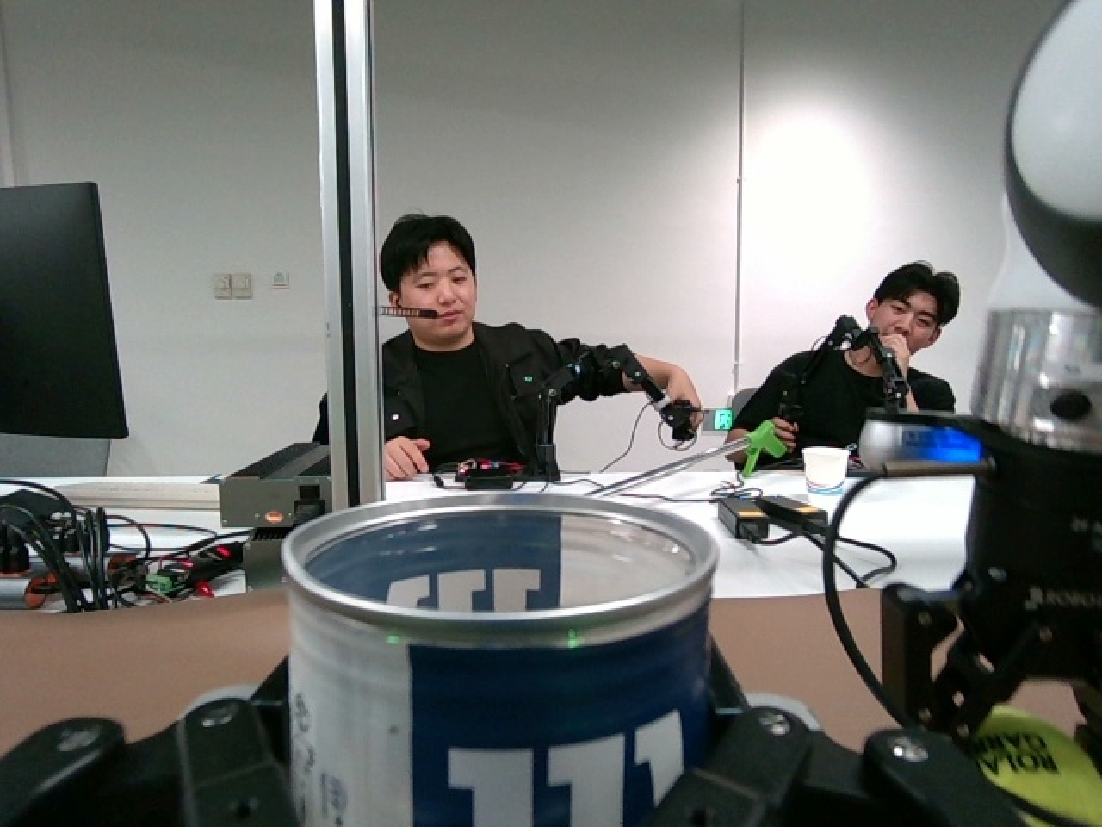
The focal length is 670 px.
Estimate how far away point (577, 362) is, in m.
1.51
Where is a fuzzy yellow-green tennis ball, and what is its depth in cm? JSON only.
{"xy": [1023, 753], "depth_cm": 25.8}
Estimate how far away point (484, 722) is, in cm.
9.2
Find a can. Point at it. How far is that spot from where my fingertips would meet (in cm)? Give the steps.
Where the fingertips would meet: pixel (514, 673), depth: about 16.4 cm
Can: pixel (500, 659), depth: about 9.2 cm
Forward = object depth - fingertip depth = 9.2 - 16.4 = -7.2 cm
Right of the fingertips: about 0.3 cm
Down from the fingertips: about -2.9 cm
Straight-line distance = sqrt(forward^2 + right^2 + down^2) = sqrt((-7.2)^2 + 0.3^2 + (-2.9)^2) = 7.8 cm
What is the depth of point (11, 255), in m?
0.82
